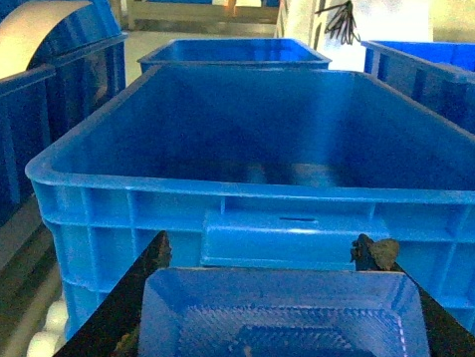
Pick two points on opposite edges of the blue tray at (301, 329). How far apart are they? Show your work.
Physical size ≈ 4.4 cm
Endpoints: (140, 329), (424, 329)
Size in pixels = 424 - 140 = 284 px
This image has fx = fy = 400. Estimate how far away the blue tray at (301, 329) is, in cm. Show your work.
Depth = focal length × physical size / size in pixels = 400 × 4.4 / 284 = 6.2 cm
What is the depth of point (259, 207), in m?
0.23
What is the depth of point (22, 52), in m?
0.55
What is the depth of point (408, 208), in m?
0.23
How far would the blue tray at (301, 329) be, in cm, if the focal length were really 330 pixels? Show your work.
Depth = focal length × physical size / size in pixels = 330 × 4.4 / 284 = 5.1 cm
